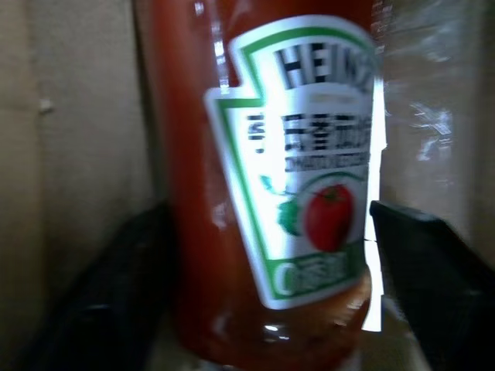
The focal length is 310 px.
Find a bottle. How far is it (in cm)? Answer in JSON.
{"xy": [261, 83], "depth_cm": 6.6}
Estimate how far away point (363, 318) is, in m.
0.088
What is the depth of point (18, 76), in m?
0.074
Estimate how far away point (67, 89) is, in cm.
8.1
